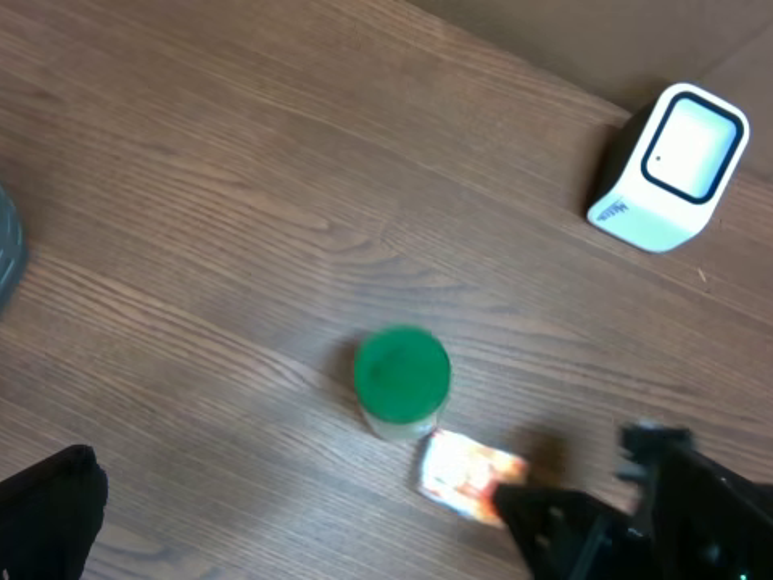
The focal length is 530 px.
> How far is the green-lidded jar displaced sideways from the gripper fingers?
Right 1.3in.
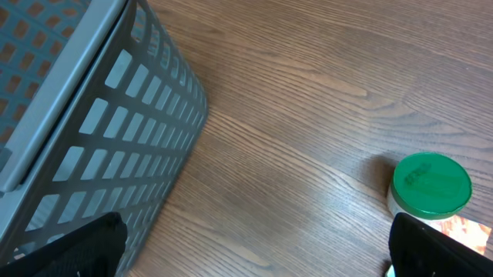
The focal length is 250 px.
> How far is the green-lidded jar displaced sideways from the gripper fingers?
Right 7.3in.
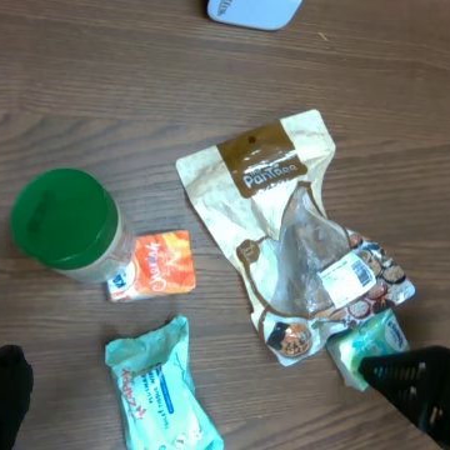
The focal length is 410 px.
> How far is the teal wrapper @ <166, 420> displaced sideways from the gripper fingers?
Left 1.9in.
